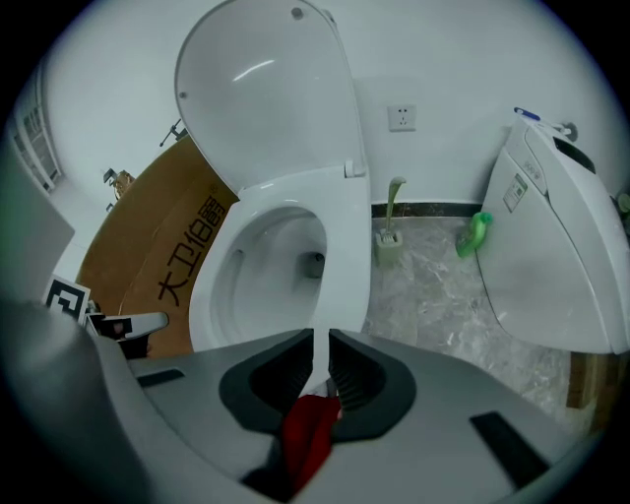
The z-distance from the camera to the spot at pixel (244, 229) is 13 inches.
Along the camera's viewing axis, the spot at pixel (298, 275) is 18 inches out.
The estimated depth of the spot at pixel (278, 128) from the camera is 9 inches.
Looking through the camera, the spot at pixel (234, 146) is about 10 inches away.
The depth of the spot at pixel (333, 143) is 9 inches.
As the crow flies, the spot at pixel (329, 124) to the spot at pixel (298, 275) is 16 inches.
